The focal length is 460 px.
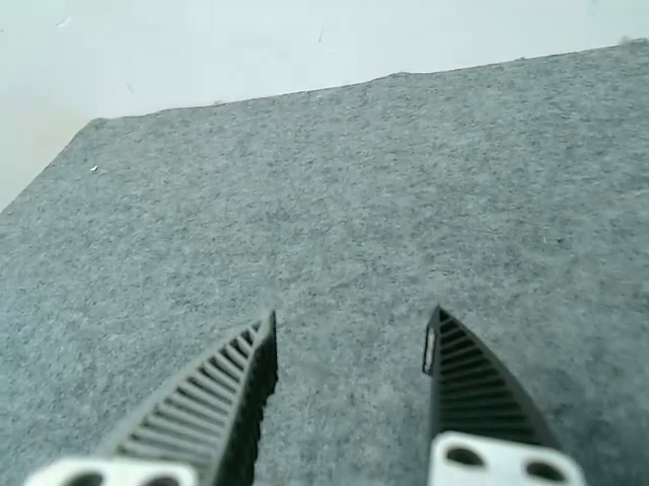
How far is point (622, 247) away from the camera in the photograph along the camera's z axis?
0.789 feet

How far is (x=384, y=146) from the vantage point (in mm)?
360

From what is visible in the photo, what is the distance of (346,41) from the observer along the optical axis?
419mm

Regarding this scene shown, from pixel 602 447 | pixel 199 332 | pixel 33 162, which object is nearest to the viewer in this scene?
pixel 602 447

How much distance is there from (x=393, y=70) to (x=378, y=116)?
68 mm

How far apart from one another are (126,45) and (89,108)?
0.348ft

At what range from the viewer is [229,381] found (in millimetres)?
97

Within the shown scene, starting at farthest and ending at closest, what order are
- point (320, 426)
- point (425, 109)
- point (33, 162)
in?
point (33, 162) → point (425, 109) → point (320, 426)

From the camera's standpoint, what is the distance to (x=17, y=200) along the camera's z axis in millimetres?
457

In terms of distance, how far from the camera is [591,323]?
21.5cm

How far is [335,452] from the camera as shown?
205mm

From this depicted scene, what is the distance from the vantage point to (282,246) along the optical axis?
309mm

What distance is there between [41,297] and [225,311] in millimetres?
159

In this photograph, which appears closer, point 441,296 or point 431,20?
point 441,296

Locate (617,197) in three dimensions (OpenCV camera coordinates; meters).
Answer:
(0.170, -0.027, 0.265)

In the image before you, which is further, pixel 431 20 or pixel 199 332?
pixel 431 20

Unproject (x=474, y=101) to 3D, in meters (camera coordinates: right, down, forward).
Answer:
(0.122, -0.116, 0.372)

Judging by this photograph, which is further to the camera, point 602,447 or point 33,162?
point 33,162

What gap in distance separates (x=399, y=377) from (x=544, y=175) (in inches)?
6.54

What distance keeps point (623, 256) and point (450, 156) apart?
0.13 metres

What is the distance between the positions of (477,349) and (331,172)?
0.26 metres

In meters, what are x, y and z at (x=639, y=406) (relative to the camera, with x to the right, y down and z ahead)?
(0.129, 0.066, 0.186)

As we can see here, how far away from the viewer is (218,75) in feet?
1.54
